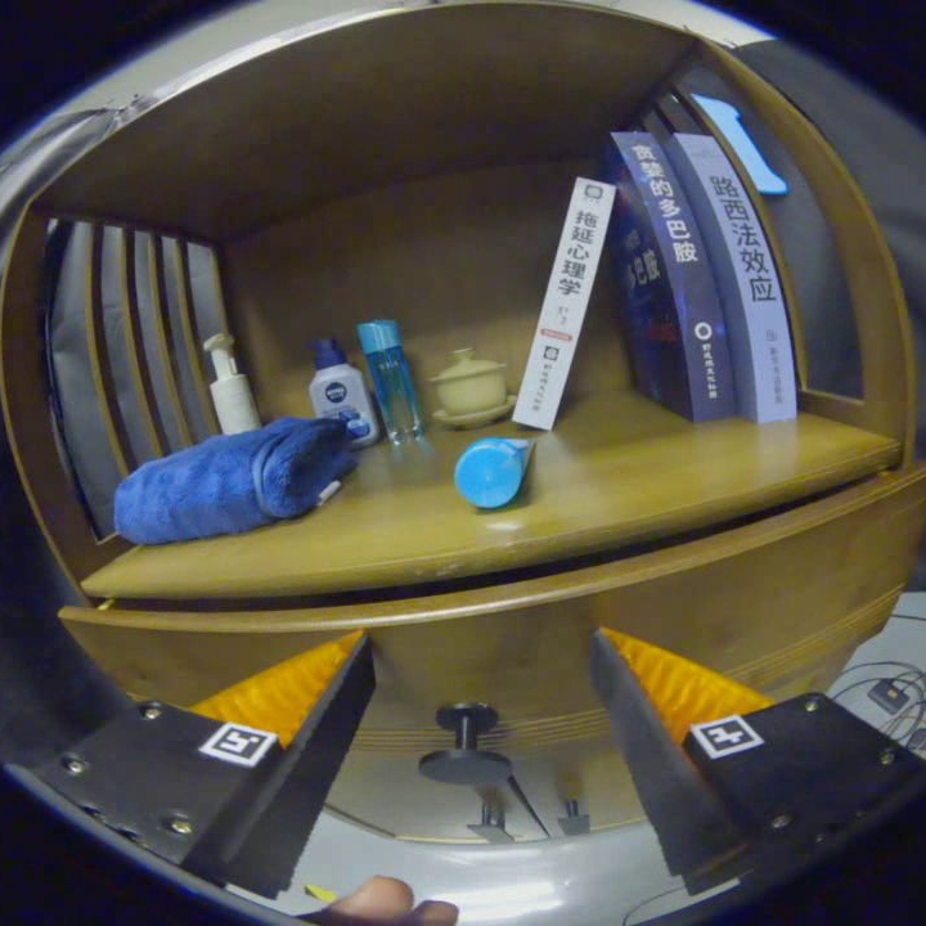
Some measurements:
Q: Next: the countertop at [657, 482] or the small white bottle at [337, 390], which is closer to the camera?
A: The countertop
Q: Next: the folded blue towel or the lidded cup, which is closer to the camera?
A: The folded blue towel
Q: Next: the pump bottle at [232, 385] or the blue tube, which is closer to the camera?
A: The blue tube
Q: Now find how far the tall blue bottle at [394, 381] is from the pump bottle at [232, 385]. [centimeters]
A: 18.3 cm
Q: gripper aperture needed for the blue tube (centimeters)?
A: 3.2 cm
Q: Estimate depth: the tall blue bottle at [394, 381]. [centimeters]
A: 40.1 cm
